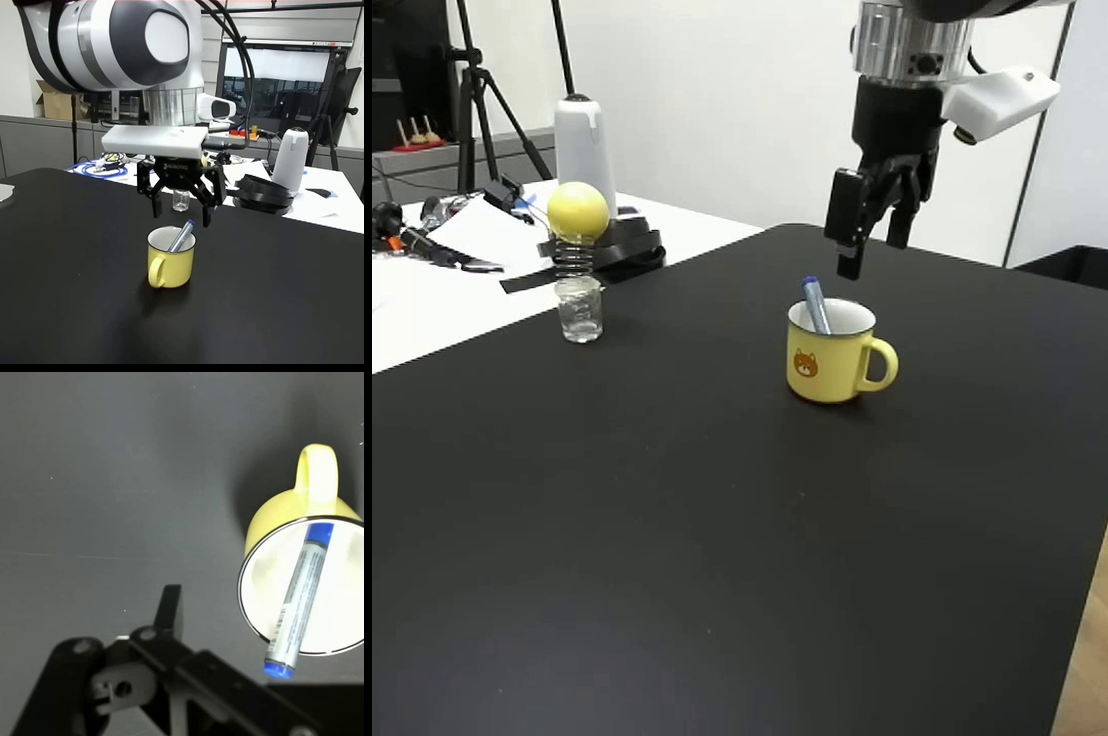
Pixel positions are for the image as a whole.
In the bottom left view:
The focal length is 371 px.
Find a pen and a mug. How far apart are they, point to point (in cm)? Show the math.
Pen: pixel (301, 598), depth ~ 21.7 cm
Mug: pixel (276, 515), depth ~ 23.5 cm
Difference in the image plane ~ 5.2 cm
Depth difference = 23.5 - 21.7 = 1.8 cm
Total distance = sqrt(difference in the image plane**2 + depth difference**2) = sqrt(5.2**2 + 1.8**2) = 5.5 cm
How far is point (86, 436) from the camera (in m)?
0.285
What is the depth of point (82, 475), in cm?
29.8
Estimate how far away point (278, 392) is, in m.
0.259
